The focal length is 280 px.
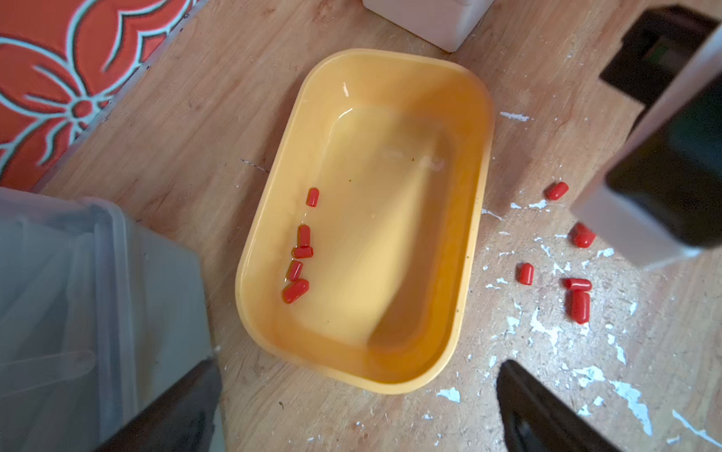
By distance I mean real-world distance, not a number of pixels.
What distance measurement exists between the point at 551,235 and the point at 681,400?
0.465 feet

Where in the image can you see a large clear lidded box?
(35, 296)

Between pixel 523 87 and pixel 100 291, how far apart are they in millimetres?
390

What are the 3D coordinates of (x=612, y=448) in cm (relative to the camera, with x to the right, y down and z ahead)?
(5.5, 4.5, 6.5)

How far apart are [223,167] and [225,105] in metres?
0.08

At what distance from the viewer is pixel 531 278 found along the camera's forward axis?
24.9 centimetres

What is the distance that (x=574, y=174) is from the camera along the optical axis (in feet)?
0.89

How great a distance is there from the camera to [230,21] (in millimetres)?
355

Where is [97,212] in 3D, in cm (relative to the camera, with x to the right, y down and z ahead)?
(-16.7, -0.8, 17.2)

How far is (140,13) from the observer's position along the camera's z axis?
0.34 meters

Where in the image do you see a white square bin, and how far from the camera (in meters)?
(425, 14), 0.291 meters

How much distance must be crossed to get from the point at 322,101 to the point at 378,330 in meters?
0.21

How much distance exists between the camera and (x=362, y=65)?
0.26 m

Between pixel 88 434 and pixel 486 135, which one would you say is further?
pixel 486 135

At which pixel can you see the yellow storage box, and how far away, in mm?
(381, 214), 277 mm

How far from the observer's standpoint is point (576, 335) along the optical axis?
24.2 cm

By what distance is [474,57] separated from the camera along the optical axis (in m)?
0.31

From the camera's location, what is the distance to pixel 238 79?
13.10 inches

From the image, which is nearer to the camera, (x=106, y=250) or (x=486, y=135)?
(x=106, y=250)

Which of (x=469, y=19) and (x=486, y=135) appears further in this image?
(x=469, y=19)
